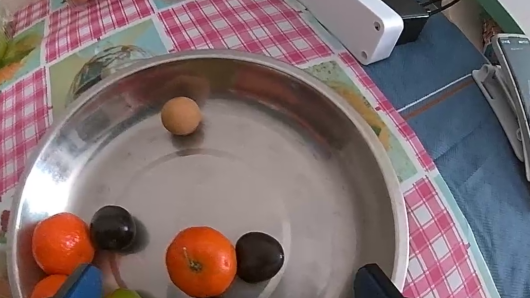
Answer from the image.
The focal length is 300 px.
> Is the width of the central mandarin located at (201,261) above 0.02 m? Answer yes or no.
yes
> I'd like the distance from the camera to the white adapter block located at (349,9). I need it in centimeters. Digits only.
19.8
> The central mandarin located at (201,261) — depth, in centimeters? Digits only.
13.7
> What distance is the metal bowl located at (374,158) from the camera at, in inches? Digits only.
5.9
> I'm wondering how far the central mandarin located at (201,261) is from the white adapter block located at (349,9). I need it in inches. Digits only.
8.5
